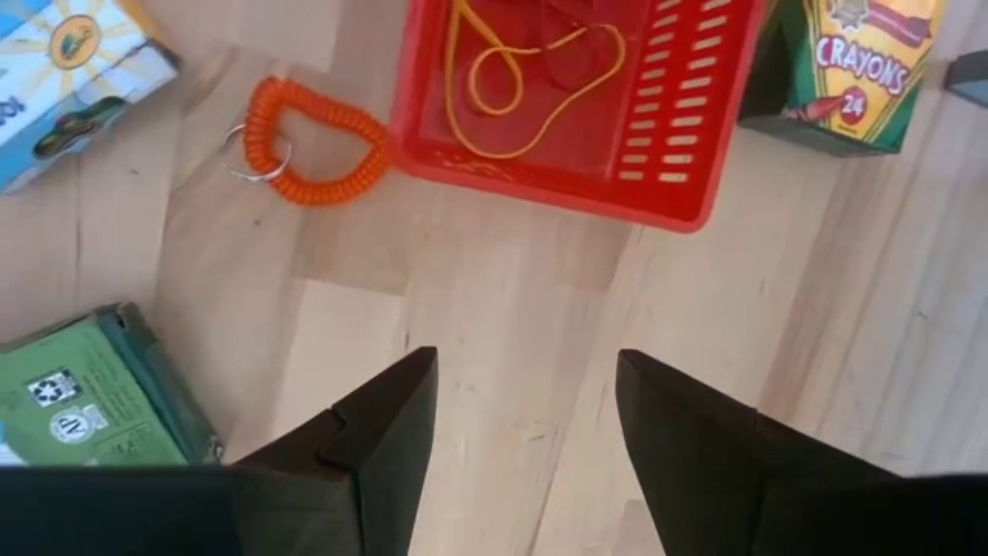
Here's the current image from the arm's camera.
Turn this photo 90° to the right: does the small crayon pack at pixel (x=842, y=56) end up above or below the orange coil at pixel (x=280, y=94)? below
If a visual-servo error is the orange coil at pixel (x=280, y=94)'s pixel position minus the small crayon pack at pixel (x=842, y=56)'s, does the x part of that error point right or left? left
